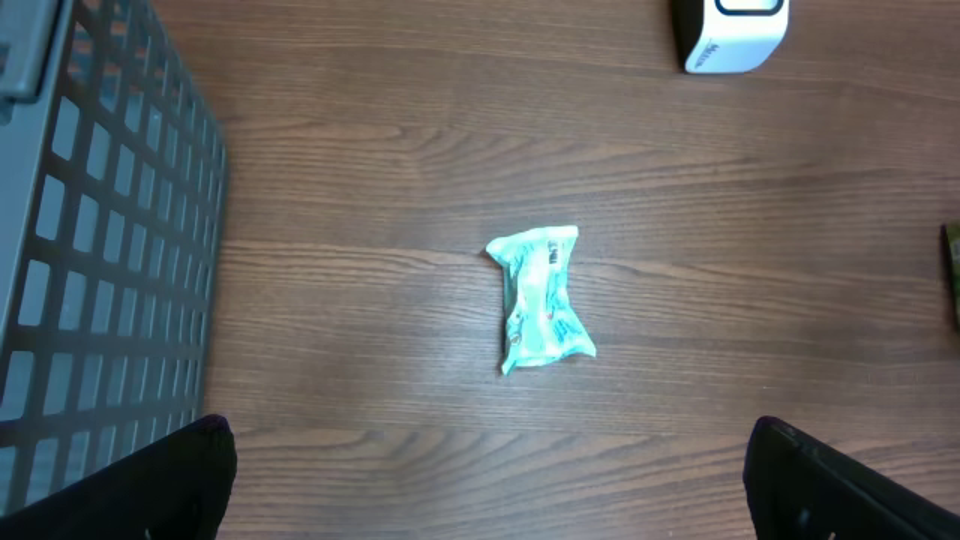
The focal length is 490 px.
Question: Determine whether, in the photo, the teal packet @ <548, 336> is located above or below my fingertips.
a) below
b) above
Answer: b

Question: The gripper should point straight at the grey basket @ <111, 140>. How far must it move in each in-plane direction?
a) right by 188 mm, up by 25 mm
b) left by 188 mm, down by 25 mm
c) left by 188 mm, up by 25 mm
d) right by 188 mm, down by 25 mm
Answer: c

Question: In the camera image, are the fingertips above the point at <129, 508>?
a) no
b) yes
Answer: b

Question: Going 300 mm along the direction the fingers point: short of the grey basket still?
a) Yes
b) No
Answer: b

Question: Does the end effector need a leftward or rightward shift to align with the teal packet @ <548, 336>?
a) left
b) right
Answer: b

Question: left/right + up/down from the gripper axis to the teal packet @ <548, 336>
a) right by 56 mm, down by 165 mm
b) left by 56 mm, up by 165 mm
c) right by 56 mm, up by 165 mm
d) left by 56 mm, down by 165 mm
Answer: a

